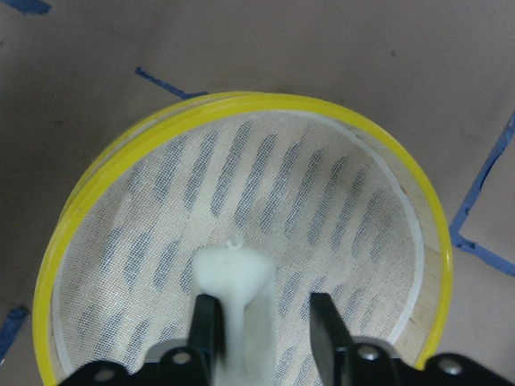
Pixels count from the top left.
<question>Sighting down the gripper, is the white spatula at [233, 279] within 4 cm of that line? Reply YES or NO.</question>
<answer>YES</answer>
